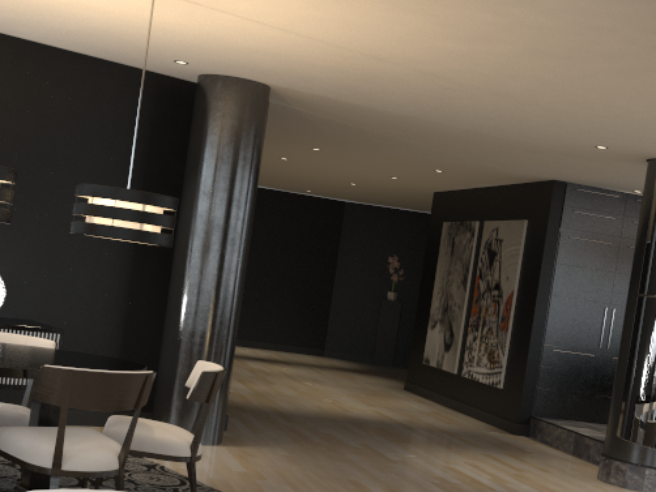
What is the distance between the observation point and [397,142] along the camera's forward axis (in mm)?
11046

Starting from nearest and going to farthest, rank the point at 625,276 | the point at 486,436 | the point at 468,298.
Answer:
the point at 486,436
the point at 625,276
the point at 468,298

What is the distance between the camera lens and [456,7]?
5.58 metres

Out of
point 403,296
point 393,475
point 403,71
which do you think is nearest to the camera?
point 403,71

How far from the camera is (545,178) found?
12.2m

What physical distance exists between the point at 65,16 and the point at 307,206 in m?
12.8

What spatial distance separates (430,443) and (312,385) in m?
4.14

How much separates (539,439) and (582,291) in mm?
1651

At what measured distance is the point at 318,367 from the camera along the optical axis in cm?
1753

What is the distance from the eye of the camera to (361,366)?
62.6 feet

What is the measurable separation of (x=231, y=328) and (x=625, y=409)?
4471mm

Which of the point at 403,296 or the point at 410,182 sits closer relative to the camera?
the point at 410,182

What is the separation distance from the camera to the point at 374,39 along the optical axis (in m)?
6.59

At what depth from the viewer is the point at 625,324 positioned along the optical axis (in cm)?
961

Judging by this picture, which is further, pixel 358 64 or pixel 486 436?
pixel 486 436

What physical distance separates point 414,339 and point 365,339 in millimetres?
4457

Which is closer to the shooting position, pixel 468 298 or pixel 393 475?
pixel 393 475

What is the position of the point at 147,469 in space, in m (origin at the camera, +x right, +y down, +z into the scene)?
(-1.14, 1.41, 7.23)

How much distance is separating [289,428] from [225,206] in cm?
251

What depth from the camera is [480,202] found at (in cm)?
1407

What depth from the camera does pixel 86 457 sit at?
17.6 feet

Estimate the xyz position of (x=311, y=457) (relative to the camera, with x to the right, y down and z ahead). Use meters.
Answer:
(-0.12, 1.61, 8.70)

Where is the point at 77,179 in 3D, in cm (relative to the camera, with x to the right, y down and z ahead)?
(-184, -48, 860)
